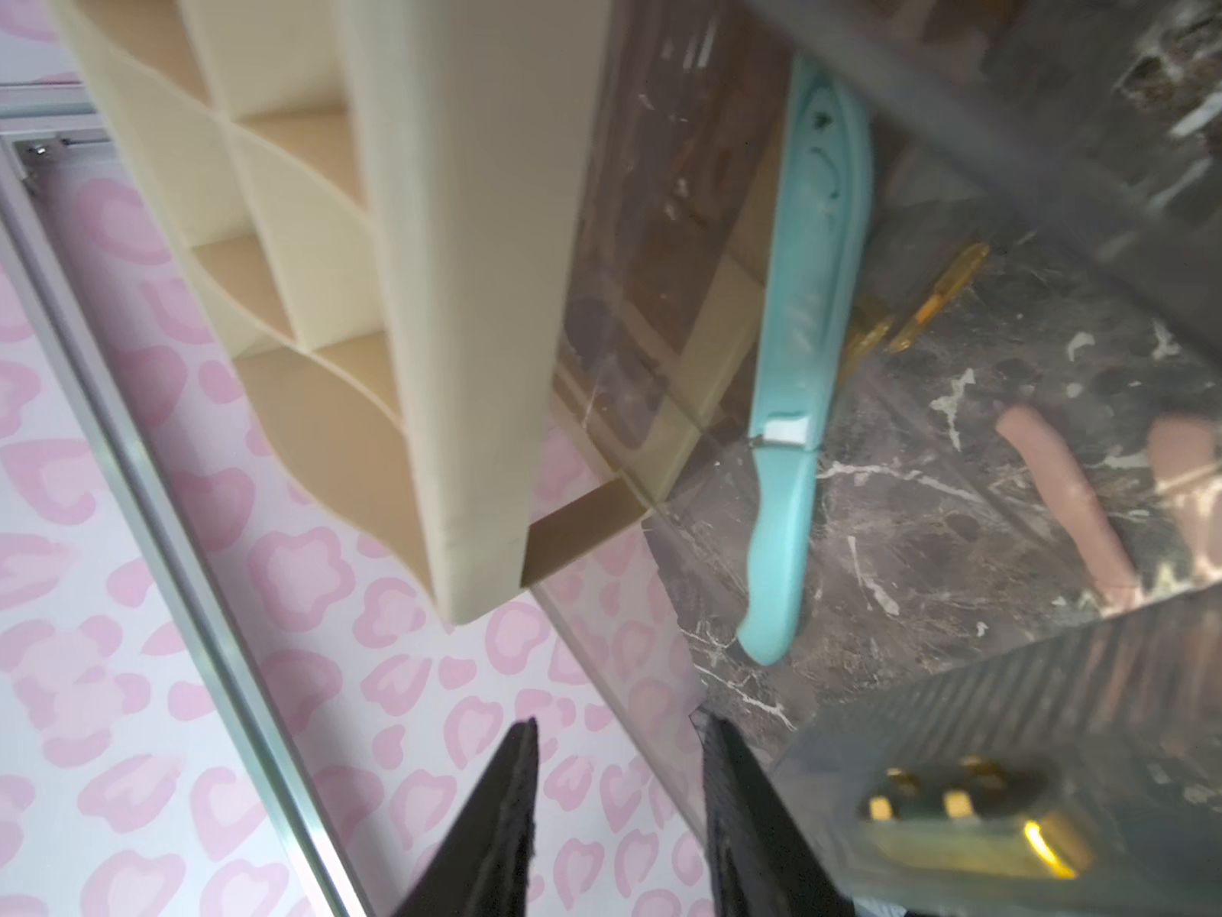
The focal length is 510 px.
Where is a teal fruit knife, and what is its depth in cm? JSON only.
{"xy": [822, 208], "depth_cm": 10.9}
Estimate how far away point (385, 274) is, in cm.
7.9
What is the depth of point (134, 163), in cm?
13.3
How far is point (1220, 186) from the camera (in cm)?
17.3
